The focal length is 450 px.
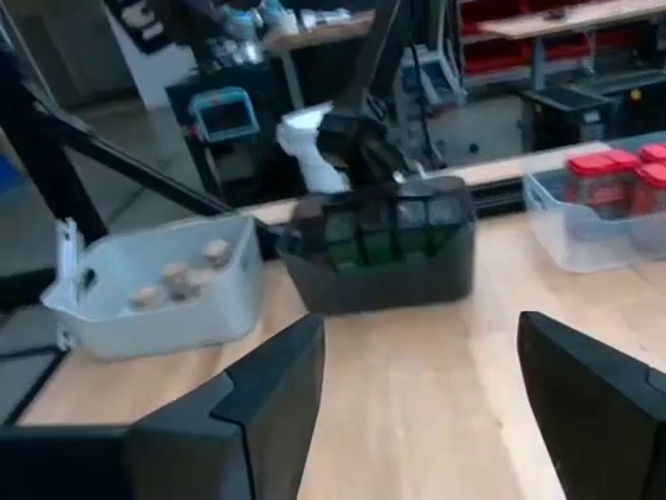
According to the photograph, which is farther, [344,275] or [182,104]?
[182,104]

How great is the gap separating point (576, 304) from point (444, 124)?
359.4 centimetres

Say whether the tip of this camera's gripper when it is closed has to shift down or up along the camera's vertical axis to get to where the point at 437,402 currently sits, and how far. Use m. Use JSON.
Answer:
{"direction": "down", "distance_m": 0.099}

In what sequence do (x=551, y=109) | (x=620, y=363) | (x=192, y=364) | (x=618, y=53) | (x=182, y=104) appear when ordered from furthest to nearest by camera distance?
(x=618, y=53), (x=182, y=104), (x=551, y=109), (x=192, y=364), (x=620, y=363)

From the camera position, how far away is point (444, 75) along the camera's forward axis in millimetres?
2917

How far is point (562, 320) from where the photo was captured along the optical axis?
38.2 centimetres

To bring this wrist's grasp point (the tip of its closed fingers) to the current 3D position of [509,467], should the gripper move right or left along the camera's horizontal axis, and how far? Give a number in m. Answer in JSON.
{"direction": "right", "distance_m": 0.095}

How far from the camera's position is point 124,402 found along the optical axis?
0.429 m

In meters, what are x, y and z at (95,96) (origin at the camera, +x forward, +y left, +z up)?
(5.215, 2.621, 1.702)

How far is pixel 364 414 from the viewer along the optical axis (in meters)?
0.348

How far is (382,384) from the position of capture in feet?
1.217

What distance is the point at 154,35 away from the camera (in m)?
0.343

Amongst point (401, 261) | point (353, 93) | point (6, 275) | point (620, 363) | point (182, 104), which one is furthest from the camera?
point (182, 104)

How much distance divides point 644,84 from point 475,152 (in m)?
1.156

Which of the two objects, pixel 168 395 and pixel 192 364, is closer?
pixel 168 395

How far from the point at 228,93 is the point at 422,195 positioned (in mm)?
2391

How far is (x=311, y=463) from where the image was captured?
1.058ft

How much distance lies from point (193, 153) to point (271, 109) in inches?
20.90

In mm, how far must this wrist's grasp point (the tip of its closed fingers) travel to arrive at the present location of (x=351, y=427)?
262

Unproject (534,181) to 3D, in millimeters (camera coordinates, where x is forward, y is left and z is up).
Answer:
(453, -214, 73)

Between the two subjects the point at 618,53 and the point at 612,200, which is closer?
the point at 612,200

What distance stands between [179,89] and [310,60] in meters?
0.835

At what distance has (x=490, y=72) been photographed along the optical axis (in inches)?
165.03

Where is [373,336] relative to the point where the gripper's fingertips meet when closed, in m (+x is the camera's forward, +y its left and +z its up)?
(0.317, -0.018, -0.064)

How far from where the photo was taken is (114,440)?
1.43 inches

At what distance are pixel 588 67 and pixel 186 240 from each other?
4708 millimetres

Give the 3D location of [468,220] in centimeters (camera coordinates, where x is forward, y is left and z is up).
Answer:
(40.2, -12.5, 2.8)
